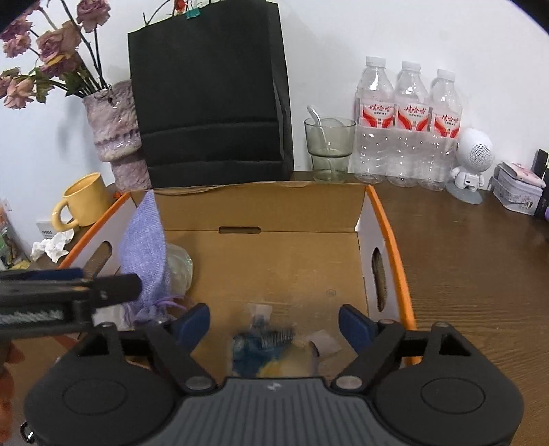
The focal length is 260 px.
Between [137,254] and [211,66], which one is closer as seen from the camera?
[137,254]

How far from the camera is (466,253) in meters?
0.28

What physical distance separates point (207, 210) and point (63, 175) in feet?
2.33

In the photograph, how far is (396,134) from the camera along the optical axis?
35.7 centimetres

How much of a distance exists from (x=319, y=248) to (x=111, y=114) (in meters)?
0.43

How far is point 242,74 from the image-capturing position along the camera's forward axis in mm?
288

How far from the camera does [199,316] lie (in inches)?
4.71

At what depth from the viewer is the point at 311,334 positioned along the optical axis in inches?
8.65

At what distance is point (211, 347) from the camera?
0.711ft

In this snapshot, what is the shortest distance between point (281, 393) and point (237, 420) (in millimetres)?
13

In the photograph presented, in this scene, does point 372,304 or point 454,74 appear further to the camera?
point 454,74

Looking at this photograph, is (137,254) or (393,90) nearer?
(137,254)

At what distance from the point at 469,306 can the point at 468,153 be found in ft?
0.93

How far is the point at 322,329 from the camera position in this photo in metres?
0.22

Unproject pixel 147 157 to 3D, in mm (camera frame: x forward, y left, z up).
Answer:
(403, 233, 164)

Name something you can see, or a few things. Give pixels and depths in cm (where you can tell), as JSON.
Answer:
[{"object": "dark brown wood-grain desk", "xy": [480, 260], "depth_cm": 26.3}, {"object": "plain white wall", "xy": [343, 31]}]

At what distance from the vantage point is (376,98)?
328 mm

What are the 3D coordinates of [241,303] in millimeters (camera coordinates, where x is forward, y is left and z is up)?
(253, 34, -57)
